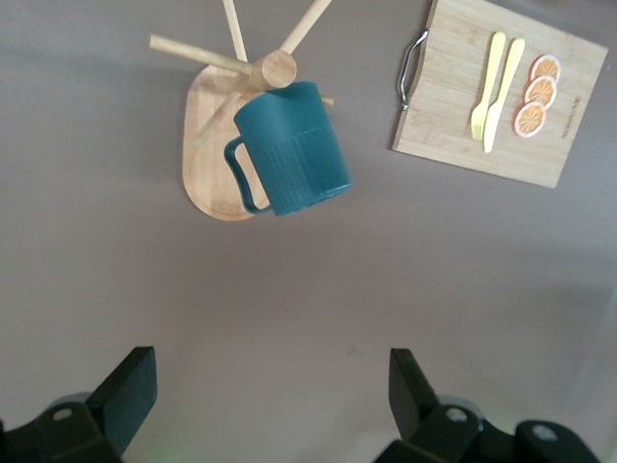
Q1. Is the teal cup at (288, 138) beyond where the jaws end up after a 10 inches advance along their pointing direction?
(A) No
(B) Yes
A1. A

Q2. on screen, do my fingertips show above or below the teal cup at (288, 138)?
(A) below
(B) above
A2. A

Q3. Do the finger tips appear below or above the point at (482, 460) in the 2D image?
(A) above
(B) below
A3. A

